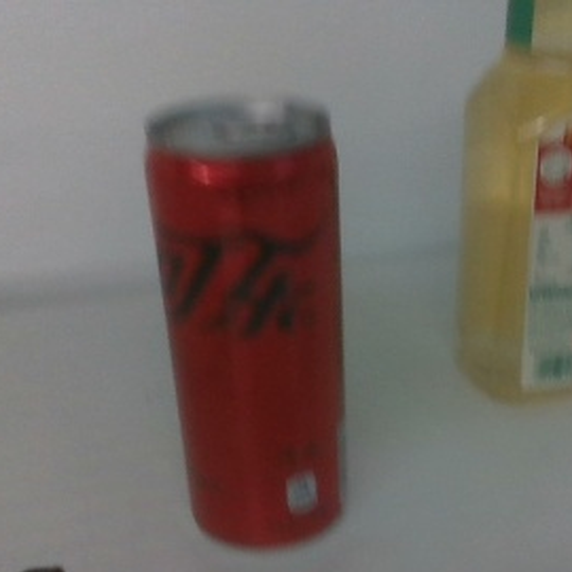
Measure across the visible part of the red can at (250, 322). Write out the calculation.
Physical size ≈ 5.4 cm
Endpoints: (167, 332), (340, 313)
Size in the image = √((340 - 167)² + (332 - 313)²) = 174 px
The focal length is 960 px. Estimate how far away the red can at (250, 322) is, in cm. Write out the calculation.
Distance from the camera = focal length × physical size / size in the image = 960 × 5.4 / 174 = 29.8 cm
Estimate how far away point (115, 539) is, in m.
0.357
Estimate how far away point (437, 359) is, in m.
0.476
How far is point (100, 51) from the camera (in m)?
0.484
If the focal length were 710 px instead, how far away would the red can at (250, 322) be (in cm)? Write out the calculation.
Distance from the camera = focal length × physical size / size in the image = 710 × 5.4 / 174 = 22.0 cm
